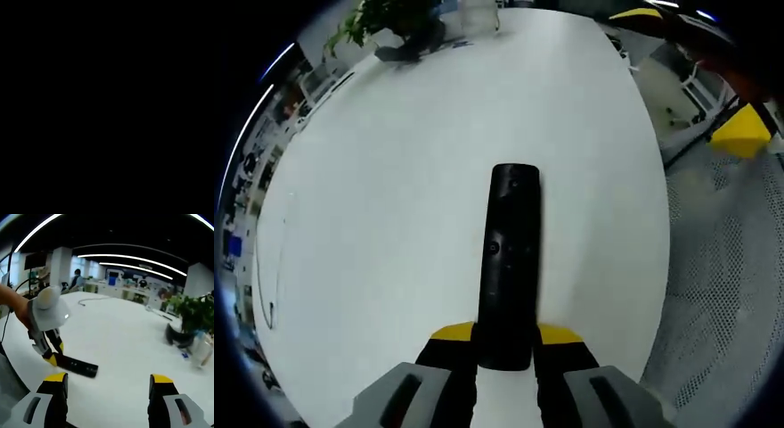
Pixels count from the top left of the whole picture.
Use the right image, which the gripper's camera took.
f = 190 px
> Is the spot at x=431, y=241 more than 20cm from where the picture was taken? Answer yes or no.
no
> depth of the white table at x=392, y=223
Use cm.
It's about 15.3cm away.
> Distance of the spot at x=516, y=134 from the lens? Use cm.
Somewhere near 17.4cm.
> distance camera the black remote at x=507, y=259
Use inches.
Somewhere near 4.5in.
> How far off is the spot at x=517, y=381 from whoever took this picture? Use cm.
The depth is 11.4cm.
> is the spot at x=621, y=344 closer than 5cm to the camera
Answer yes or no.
no
